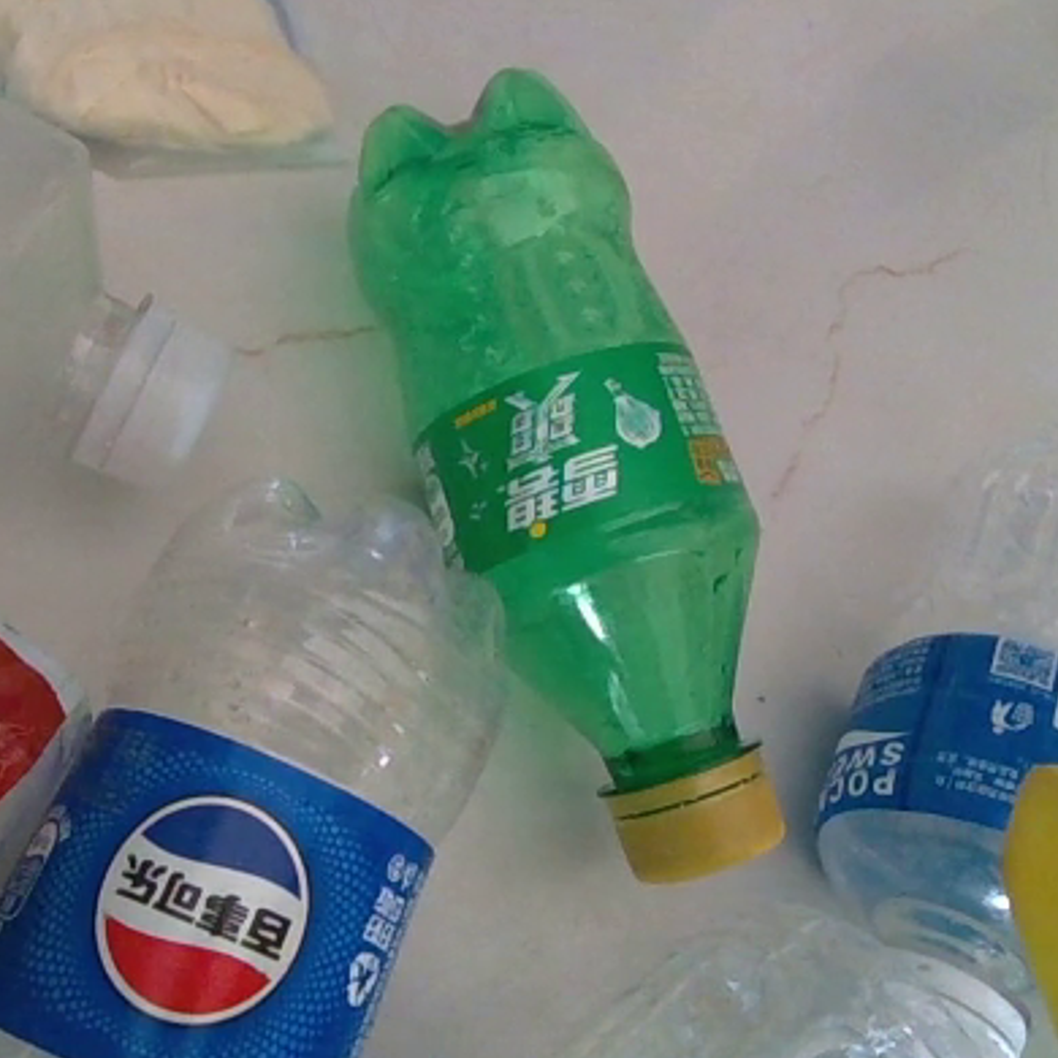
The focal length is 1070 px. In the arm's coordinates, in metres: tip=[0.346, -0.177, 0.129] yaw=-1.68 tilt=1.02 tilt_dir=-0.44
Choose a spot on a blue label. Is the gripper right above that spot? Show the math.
Blue label: pixel (199, 918)
Spot straight below the gripper: (271, 879)
Offset right in the picture ≈ -0.009 m
Offset up in the picture ≈ -0.005 m
Picture right, in the arm's axes = (cos(yaw), sin(yaw)) = (cos(-1.68), sin(-1.68)) = (-0.109, -0.994)
Picture up, in the arm's axes = (-sin(yaw), cos(yaw)) = (0.994, -0.109)
Move = offset right × picture right + offset up × picture up = -0.009 × (-0.109, -0.994) + (-0.005) × (0.994, -0.109) = (-0.004, 0.009) m
Target = tip + move = (0.346, -0.177) + (-0.004, 0.009) = (0.342, -0.168) m
Length of the move = √((-0.004)² + 0.009²) = 0.010 m
Lined up (within 0.02 m)? 0.010 < 0.02, so yes
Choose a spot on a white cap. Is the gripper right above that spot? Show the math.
White cap: pixel (158, 397)
Spot straight below the gripper: (271, 879)
Offset right in the picture ≈ -0.020 m
Offset up in the picture ≈ 0.072 m
Picture right, in the arm's axes = (cos(yaw), sin(yaw)) = (cos(-1.68), sin(-1.68)) = (-0.109, -0.994)
Picture up, in the arm's axes = (-sin(yaw), cos(yaw)) = (0.994, -0.109)
Move = offset right × picture right + offset up × picture up = -0.020 × (-0.109, -0.994) + 0.072 × (0.994, -0.109) = (0.074, 0.012) m
Target = tip + move = (0.346, -0.177) + (0.074, 0.012) = (0.420, -0.165) m
Length of the move = √(0.074² + 0.012²) = 0.075 m
Lined up (within 0.02 m)? 0.075 ≥ 0.02, so no
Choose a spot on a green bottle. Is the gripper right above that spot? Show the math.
Green bottle: pixel (579, 473)
Spot straight below the gripper: (271, 879)
Offset right in the picture ≈ 0.051 m
Offset up in the picture ≈ 0.068 m
Picture right, in the arm's axes = (cos(yaw), sin(yaw)) = (cos(-1.68), sin(-1.68)) = (-0.109, -0.994)
Picture up, in the arm's axes = (-sin(yaw), cos(yaw)) = (0.994, -0.109)
Move = offset right × picture right + offset up × picture up = 0.051 × (-0.109, -0.994) + 0.068 × (0.994, -0.109) = (0.062, -0.058) m
Target = tip + move = (0.346, -0.177) + (0.062, -0.058) = (0.408, -0.235) m
Length of the move = √(0.062² + (-0.058)²) = 0.085 m
Lined up (within 0.02 m)? 0.085 ≥ 0.02, so no
